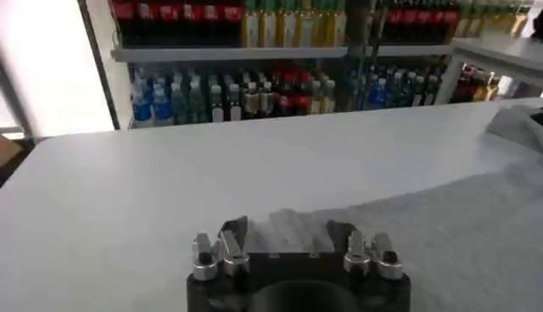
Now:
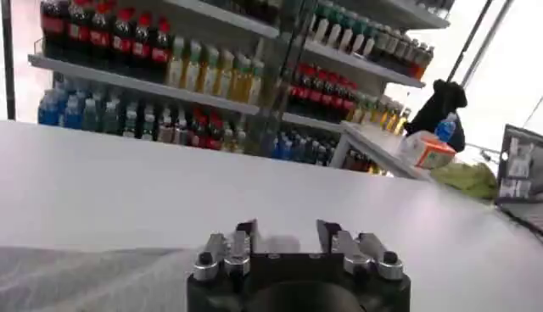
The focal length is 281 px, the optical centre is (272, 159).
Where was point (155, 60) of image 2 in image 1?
[229, 21]
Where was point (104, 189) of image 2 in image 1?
[345, 197]
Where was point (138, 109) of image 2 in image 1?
[220, 82]
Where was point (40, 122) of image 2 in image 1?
[136, 119]
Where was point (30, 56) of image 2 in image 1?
[111, 51]
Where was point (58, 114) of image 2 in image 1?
[150, 105]
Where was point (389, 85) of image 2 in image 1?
out of view
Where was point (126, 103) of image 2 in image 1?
[207, 78]
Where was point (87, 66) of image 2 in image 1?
[165, 47]
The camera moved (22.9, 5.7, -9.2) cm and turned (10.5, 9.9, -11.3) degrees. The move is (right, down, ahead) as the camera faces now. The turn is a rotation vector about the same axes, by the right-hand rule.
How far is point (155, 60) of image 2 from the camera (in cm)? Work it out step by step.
In image 1: (229, 21)
Lens distortion: small
Corrected for the turn = (229, 21) rotated by (-10.5, -9.9, 11.3) degrees = (205, 67)
Parallax in x = 205 − 155 = 50 px
Pixels from centre = 205 − 272 = -67 px
Depth = (focal length × move right − pixels from centre × move ahead) / parallax = (281 × 22.9 − (-67) × (-9.2)) / 50 = (6434.9 − 616.4) / 50 = 5818.5 / 50 = 116.4 cm
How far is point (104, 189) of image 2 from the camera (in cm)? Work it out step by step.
In image 1: (345, 197)
Lens distortion: small
Corrected for the turn = (345, 197) rotated by (-10.5, -9.9, 11.3) degrees = (283, 259)
Parallax in x = 283 − 104 = 179 px
Pixels from centre = 283 − 272 = 11 px
Depth = (focal length × move right − pixels from centre × move ahead) / parallax = (281 × 22.9 − 11 × (-9.2)) / 179 = (6434.9 − (-101.2)) / 179 = 6536.1 / 179 = 36.5 cm
